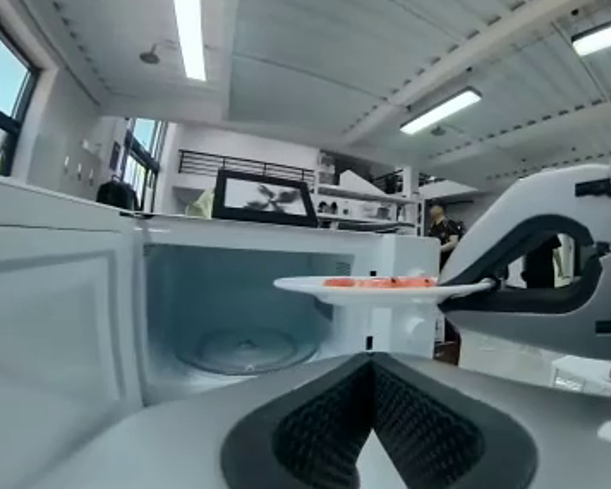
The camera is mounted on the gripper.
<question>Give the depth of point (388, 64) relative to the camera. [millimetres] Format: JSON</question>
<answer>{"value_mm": 2075}</answer>
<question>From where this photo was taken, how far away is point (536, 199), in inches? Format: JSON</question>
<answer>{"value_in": 3.5}</answer>
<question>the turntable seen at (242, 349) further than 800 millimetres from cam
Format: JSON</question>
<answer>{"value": false}</answer>
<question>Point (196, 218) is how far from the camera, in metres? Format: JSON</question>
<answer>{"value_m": 0.314}</answer>
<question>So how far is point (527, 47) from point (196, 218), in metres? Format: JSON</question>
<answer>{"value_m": 2.667}</answer>
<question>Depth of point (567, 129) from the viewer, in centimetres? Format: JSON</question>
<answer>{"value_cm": 208.9}</answer>
